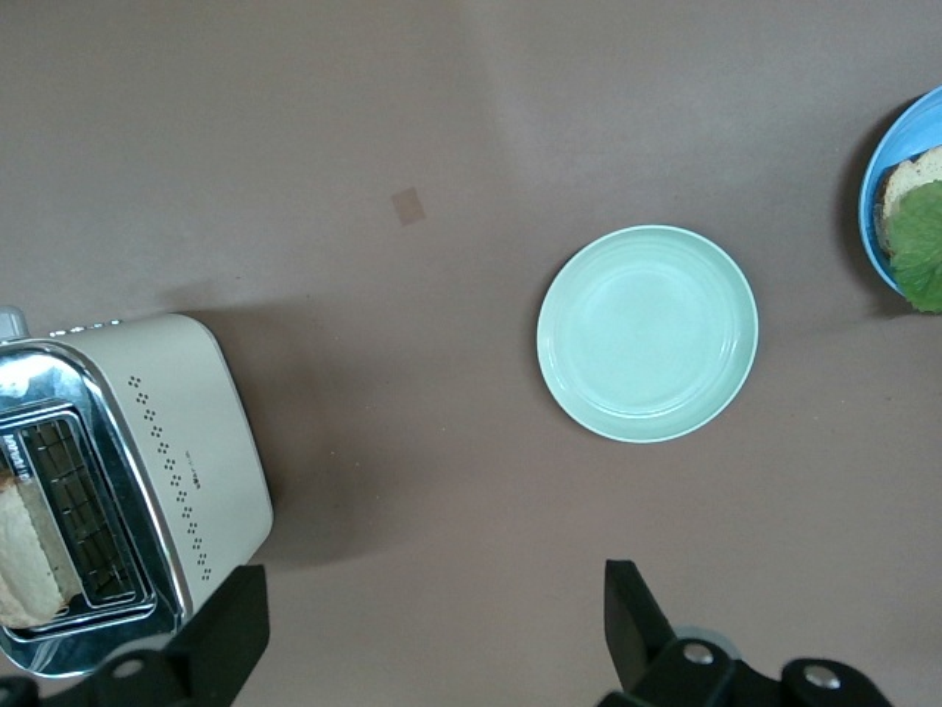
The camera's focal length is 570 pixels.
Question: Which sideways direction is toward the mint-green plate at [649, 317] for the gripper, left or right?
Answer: Right.

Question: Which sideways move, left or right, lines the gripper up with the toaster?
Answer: Left.

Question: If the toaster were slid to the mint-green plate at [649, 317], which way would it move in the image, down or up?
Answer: Up.

